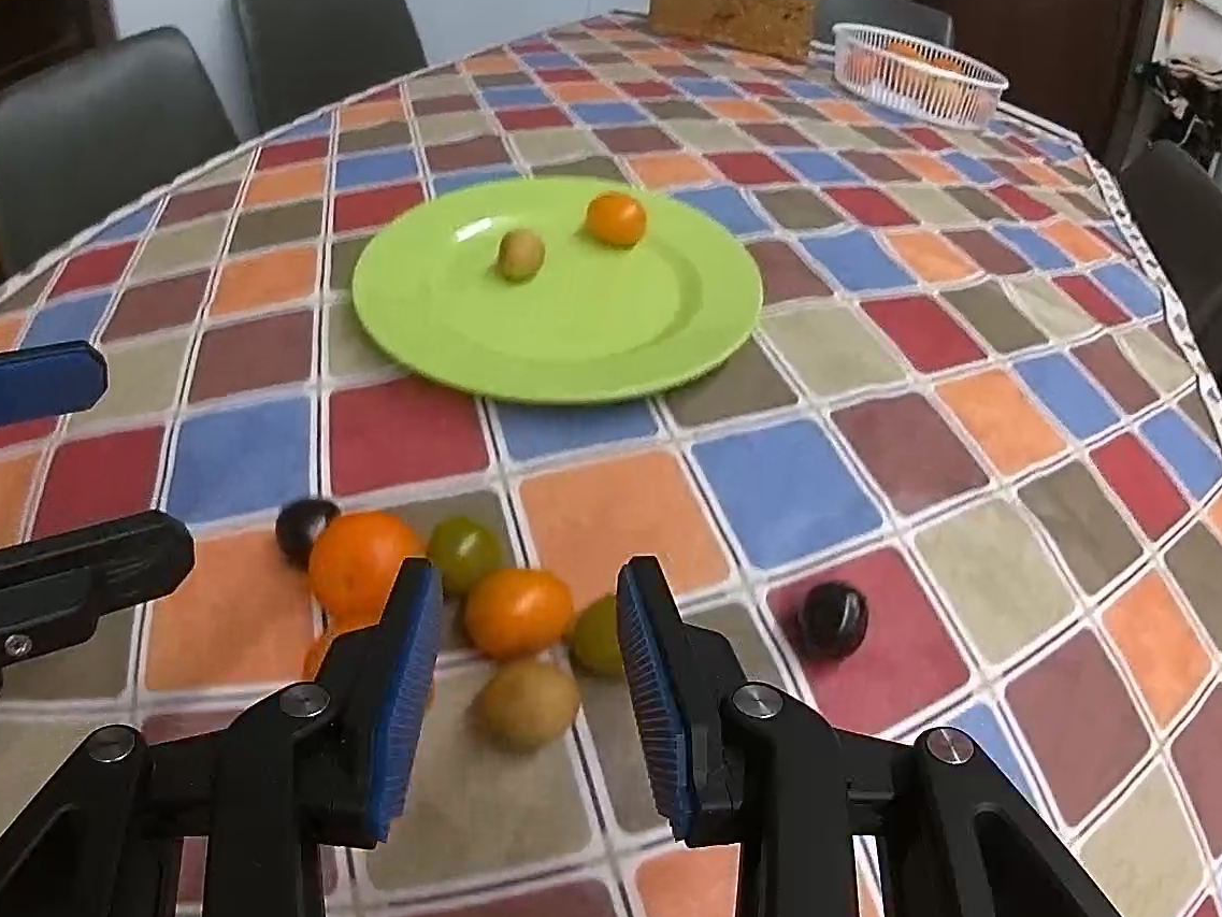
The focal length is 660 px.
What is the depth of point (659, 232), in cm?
39.1
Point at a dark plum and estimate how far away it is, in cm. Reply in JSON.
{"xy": [303, 526], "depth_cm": 22.5}
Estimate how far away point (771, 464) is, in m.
0.271
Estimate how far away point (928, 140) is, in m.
0.615
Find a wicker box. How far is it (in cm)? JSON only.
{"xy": [731, 4], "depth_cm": 82.7}
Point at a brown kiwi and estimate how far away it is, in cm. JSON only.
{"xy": [530, 703], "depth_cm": 17.6}
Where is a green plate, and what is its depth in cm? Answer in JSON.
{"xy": [627, 357], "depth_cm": 30.3}
